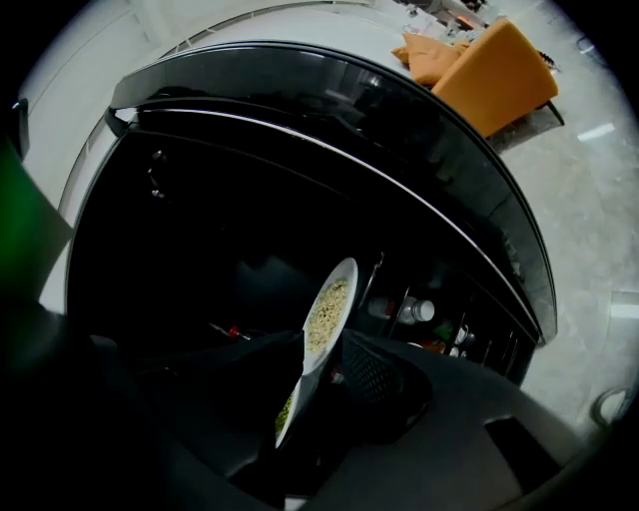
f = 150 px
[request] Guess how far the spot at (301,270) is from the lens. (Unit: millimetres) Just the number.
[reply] 380
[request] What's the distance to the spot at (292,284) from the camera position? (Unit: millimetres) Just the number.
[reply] 375
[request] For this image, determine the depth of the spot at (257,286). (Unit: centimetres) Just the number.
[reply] 36.7
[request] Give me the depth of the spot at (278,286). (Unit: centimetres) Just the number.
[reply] 37.2
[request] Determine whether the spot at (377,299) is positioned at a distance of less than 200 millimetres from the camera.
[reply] Nope
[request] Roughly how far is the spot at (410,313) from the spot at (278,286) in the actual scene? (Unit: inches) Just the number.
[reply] 12.0
